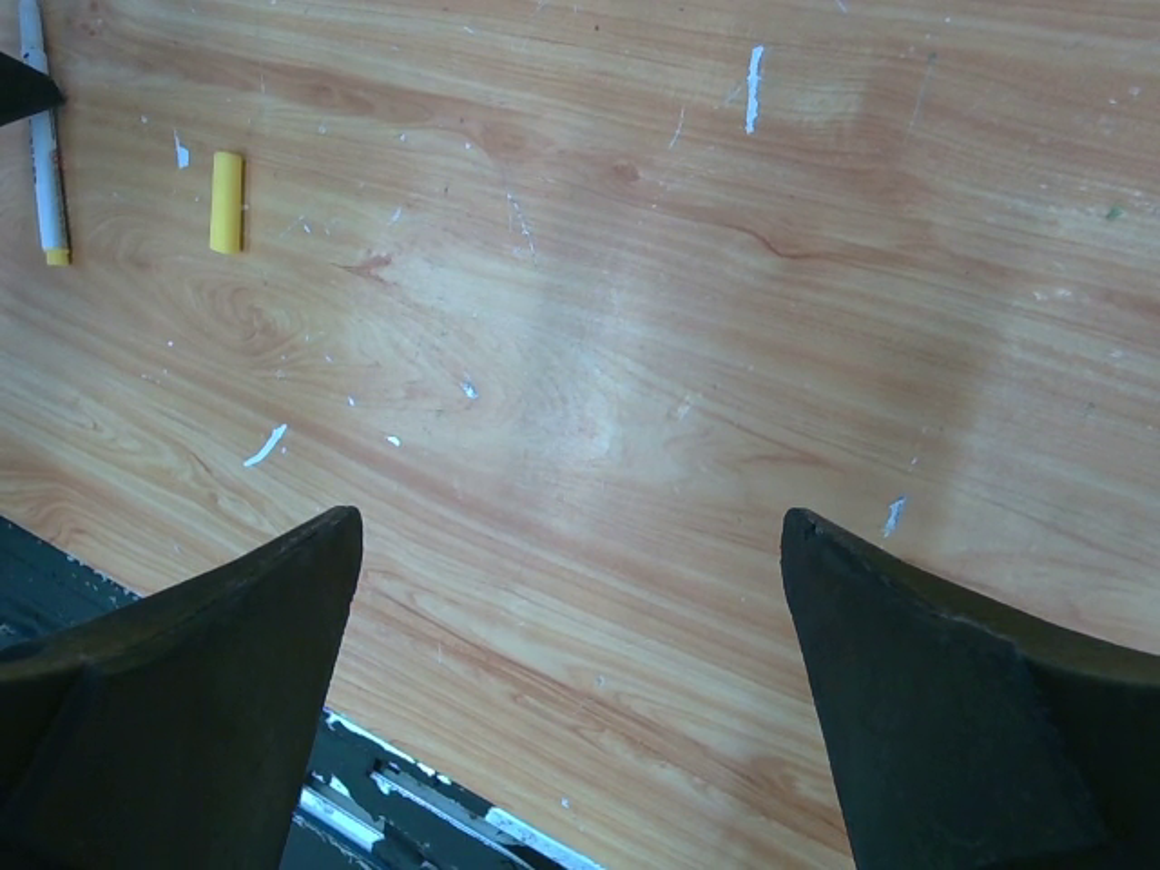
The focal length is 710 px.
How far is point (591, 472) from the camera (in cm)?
26.2
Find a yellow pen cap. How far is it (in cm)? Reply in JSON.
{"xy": [227, 202], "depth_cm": 30.1}
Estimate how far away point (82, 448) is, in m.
0.371
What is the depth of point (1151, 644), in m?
0.202
